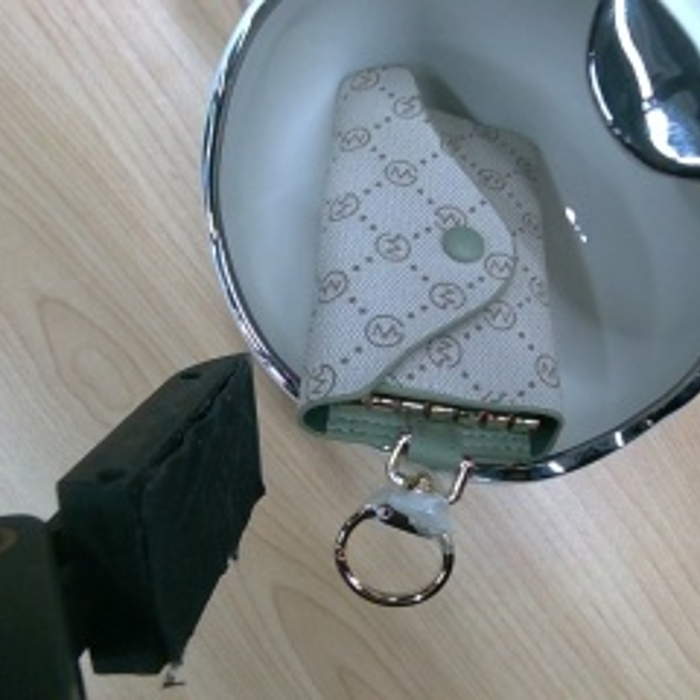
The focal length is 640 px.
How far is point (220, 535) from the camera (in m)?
0.082
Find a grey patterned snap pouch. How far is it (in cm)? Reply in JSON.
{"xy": [430, 386], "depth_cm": 14.1}
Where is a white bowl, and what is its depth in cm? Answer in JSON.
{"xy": [616, 80], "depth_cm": 11.7}
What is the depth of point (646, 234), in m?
0.164
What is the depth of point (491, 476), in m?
0.146
